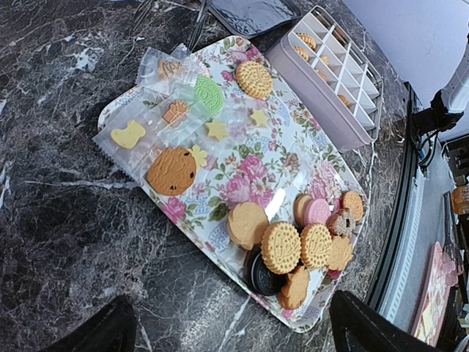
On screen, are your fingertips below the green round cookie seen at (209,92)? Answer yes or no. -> Yes.
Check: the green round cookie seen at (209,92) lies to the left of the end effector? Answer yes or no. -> Yes.
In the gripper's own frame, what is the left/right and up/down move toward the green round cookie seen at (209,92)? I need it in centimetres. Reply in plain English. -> To line the gripper up with the green round cookie seen at (209,92) in its own frame, it should move 2.2 cm left and 6.7 cm up.
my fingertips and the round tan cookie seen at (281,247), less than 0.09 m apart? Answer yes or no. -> No.
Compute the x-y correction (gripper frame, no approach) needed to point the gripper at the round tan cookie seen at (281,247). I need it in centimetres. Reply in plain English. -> To center the round tan cookie seen at (281,247) on the tool axis, the gripper moves 4.3 cm right and 5.6 cm down.
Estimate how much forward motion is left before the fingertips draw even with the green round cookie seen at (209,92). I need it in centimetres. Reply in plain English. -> In the pointing direction, the distance still to close between the jaws and the green round cookie seen at (209,92) is 18.7 cm.
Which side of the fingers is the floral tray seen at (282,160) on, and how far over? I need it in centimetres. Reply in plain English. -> Centering the tool tip on the floral tray seen at (282,160) calls for a sideways translation of 5.6 cm right.
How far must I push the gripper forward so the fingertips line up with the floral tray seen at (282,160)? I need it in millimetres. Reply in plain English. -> Ignoring sideways offset, the floral tray seen at (282,160) is ahead of the fingertips along the tool axis by 195 mm.
